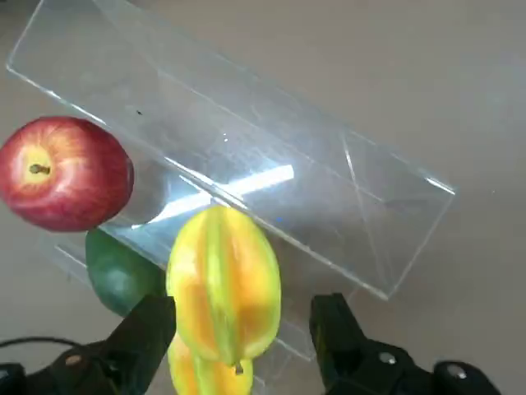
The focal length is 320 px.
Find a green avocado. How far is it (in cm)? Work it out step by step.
Position in the image: (123, 276)
Endpoints: (101, 301), (134, 251)
Span in the image = sqrt((134 - 101)**2 + (301 - 251)**2) = 60 px
Actual span ~ 5.1 cm
Depth = focal length * actual span / span in the image = 320 * 5.1 / 60 = 27.2 cm
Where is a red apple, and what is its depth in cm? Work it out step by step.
Position in the image: (66, 177)
Endpoints: (66, 117), (66, 230)
Span in the image = 230 - 117 = 113 px
Actual span ~ 7.2 cm
Depth = focal length * actual span / span in the image = 320 * 7.2 / 113 = 20.4 cm
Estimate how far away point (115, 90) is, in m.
0.356
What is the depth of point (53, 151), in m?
0.190
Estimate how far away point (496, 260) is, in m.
0.323
